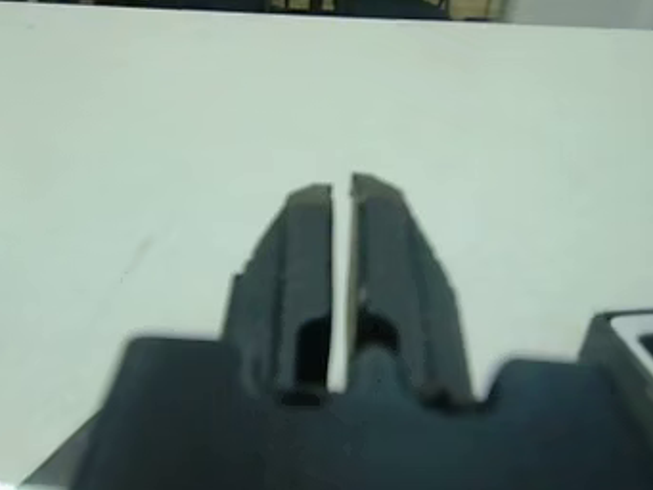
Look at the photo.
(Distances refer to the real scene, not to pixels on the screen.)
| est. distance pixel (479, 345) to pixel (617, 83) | 15 inches |
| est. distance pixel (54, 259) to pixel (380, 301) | 8 inches |
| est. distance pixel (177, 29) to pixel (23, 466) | 19 inches |
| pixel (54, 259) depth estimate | 9 inches |
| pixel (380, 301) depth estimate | 3 inches |
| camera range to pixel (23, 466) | 6 inches |
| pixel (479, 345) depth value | 8 inches |
